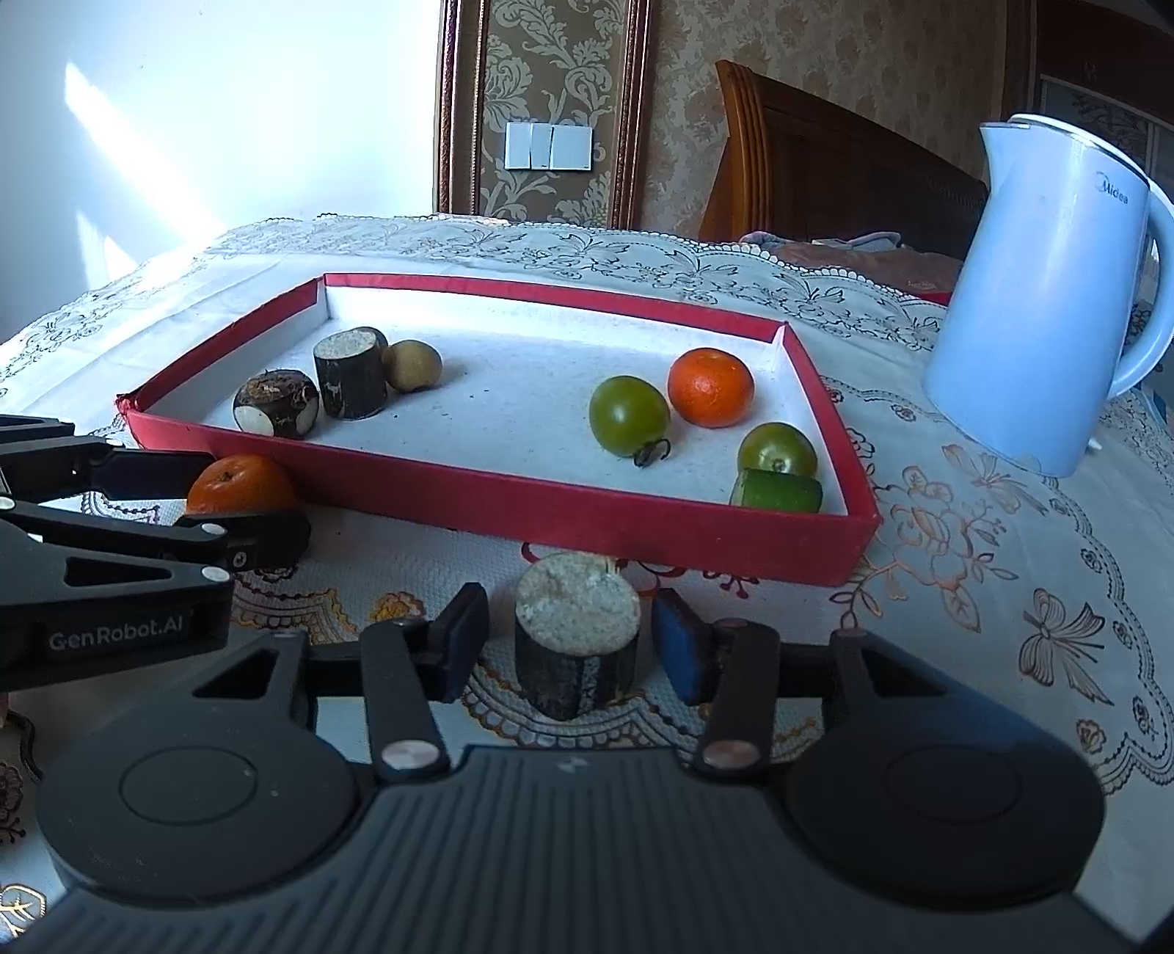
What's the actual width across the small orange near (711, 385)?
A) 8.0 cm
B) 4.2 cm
B
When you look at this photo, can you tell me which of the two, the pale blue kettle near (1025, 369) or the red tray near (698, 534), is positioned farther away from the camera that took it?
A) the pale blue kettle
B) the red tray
A
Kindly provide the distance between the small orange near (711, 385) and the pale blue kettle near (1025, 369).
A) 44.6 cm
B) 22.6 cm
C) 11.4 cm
B
